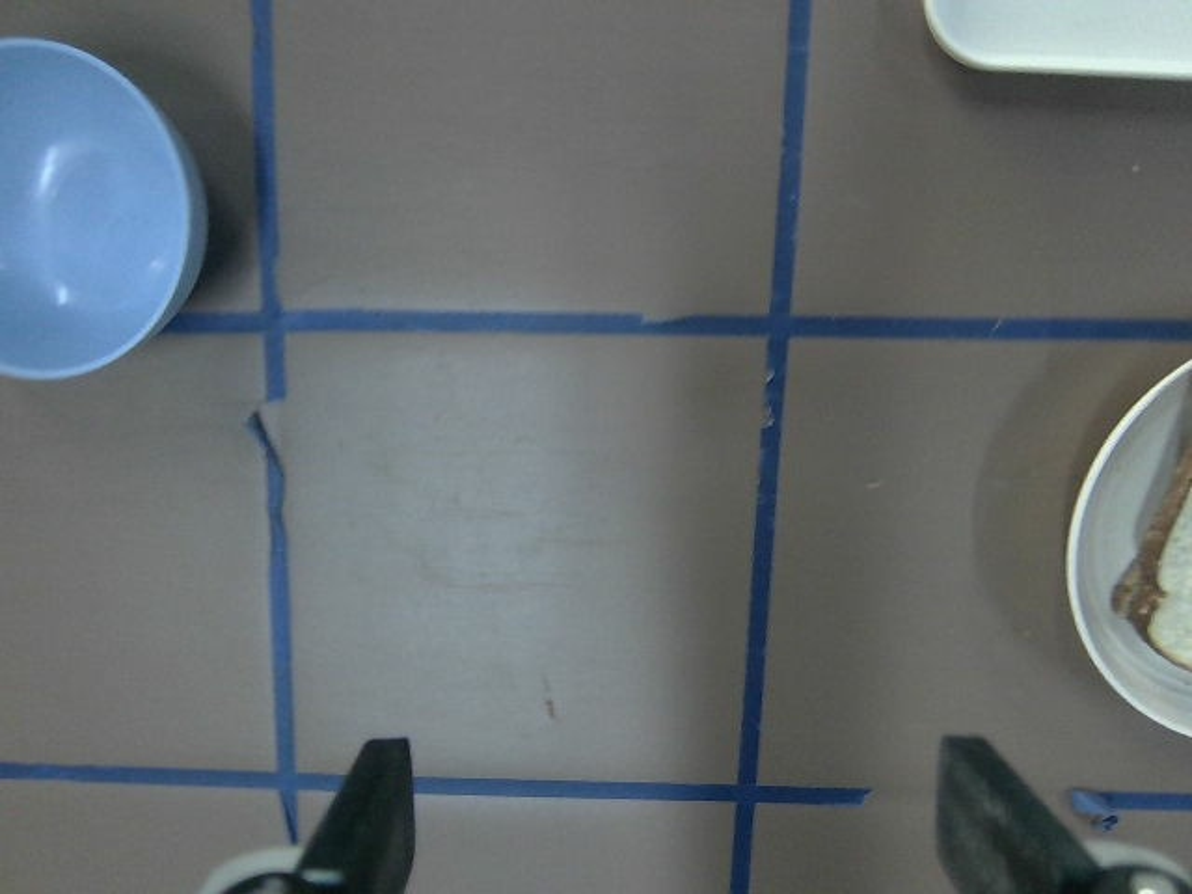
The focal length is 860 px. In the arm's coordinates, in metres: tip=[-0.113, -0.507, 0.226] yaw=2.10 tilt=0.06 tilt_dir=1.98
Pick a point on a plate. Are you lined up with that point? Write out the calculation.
Plate: at (1127, 479)
Where the gripper would land: (601, 516)
Error right in the picture ≈ 0.237 m
Error up in the picture ≈ 0.012 m
Picture right, in the arm's axes = (cos(yaw), sin(yaw)) = (cos(2.10), sin(2.10)) = (-0.505, 0.863)
Picture up, in the arm's axes = (-sin(yaw), cos(yaw)) = (-0.863, -0.505)
Move = error right × picture right + error up × picture up = 0.237 × (-0.505, 0.863) + 0.012 × (-0.863, -0.505) = (-0.130, 0.198) m
Target = tip + move = (-0.113, -0.507) + (-0.130, 0.198) = (-0.243, -0.309) m
Length of the move = √((-0.130)² + 0.198²) = 0.237 m
Lined up (within 0.02 m)? 0.237 ≥ 0.02, so no
